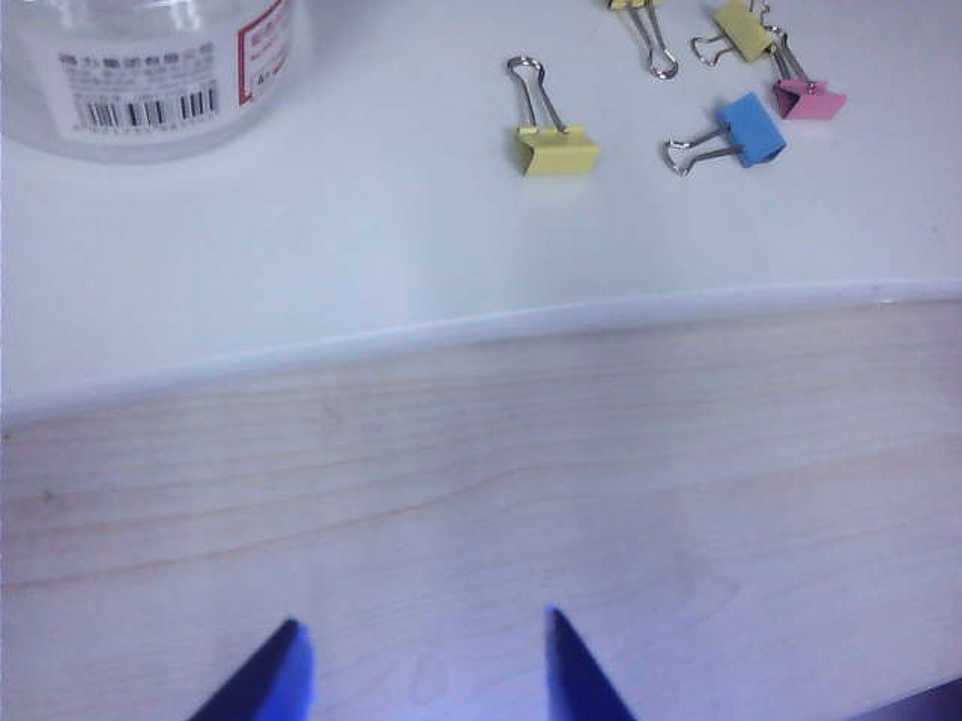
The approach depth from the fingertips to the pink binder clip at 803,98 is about 0.23 m.
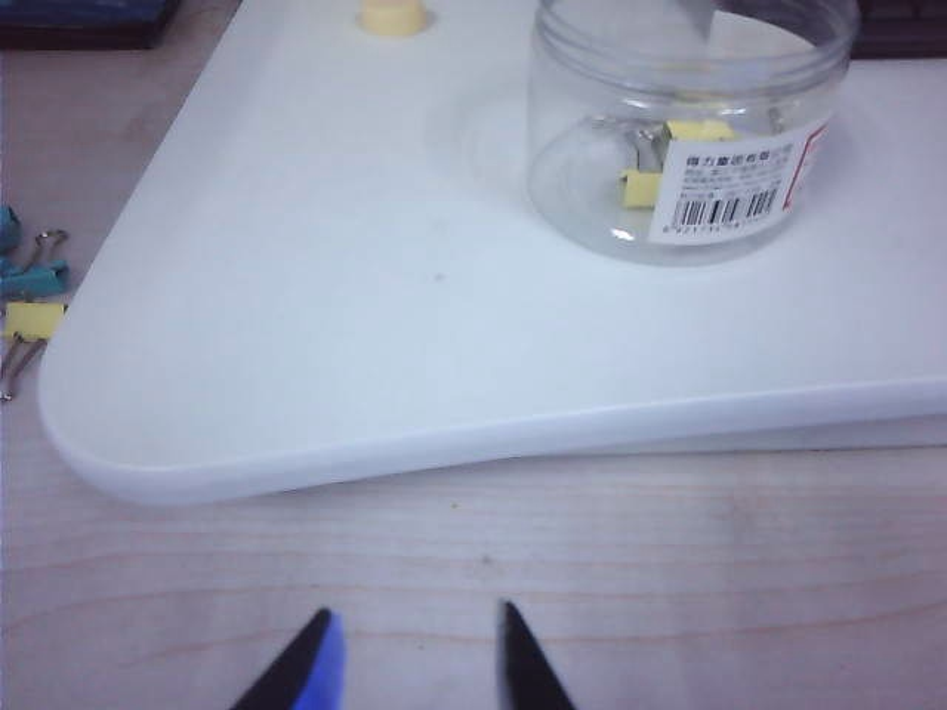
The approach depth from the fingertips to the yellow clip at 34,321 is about 0.19 m.
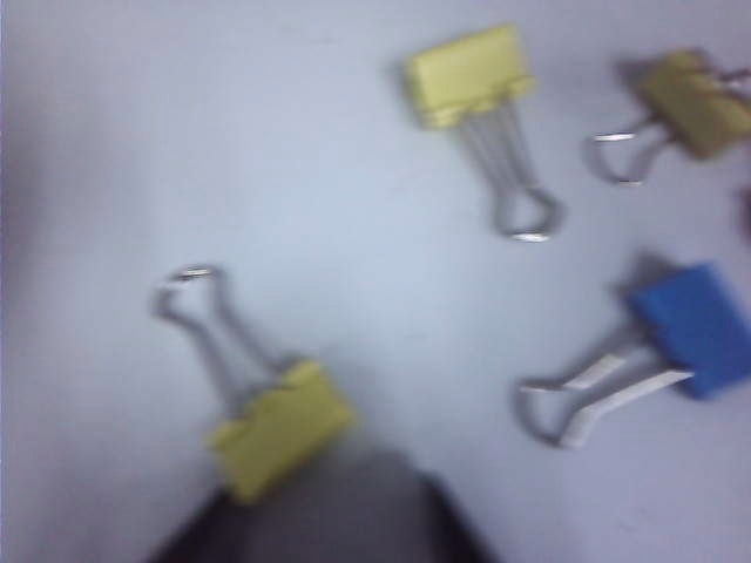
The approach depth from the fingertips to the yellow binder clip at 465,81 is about 0.05 m.
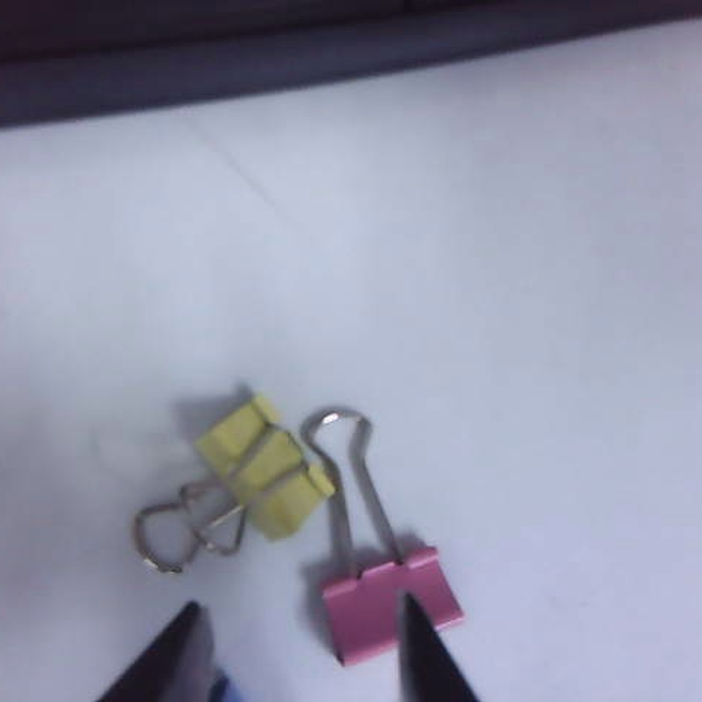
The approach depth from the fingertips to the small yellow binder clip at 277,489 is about 0.03 m.
